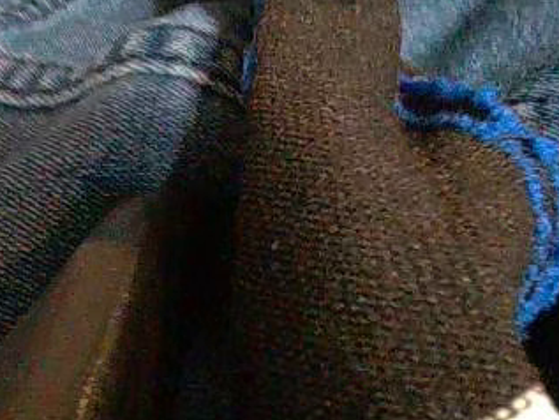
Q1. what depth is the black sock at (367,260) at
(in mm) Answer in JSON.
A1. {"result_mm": 63}

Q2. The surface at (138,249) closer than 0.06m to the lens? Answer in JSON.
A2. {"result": false}

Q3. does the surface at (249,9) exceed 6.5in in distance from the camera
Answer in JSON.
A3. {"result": false}

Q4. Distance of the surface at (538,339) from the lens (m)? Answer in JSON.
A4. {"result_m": 0.077}

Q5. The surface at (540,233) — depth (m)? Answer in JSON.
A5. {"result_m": 0.070}

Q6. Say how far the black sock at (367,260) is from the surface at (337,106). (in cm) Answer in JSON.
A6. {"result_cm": 1.9}

